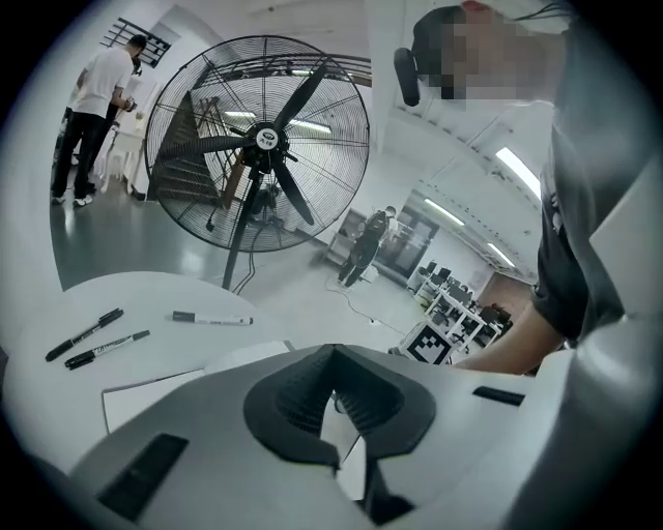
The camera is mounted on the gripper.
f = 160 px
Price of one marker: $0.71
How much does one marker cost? One marker costs $0.71.
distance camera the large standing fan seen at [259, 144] 0.36m from the camera.
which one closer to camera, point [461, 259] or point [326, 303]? Looks like point [326, 303].
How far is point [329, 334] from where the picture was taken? It's 1.53m away.
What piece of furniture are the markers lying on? On the round white table.
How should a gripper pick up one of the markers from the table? Grip it gently around the middle of its barrel.
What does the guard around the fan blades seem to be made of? It seems to be made of thin metal wire.
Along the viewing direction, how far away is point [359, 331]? Roughly 1.78m.
